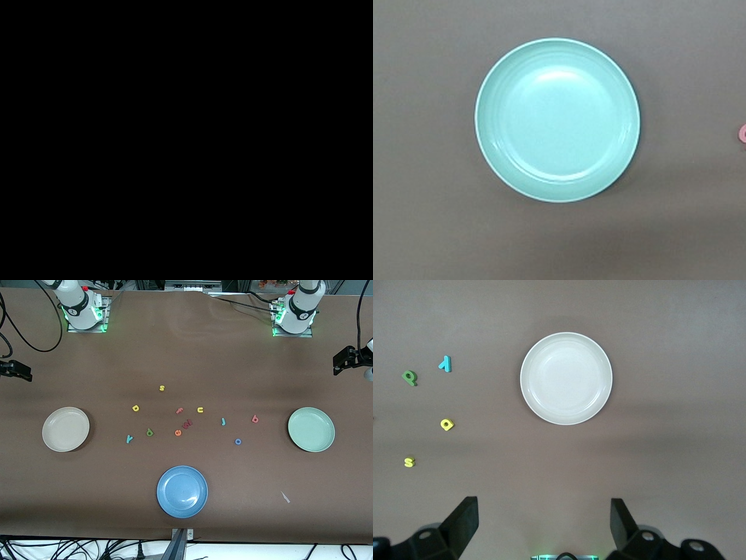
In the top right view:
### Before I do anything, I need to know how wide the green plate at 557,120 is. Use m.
Looks like 0.198 meters.

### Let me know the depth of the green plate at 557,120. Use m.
Estimated at 0.580 meters.

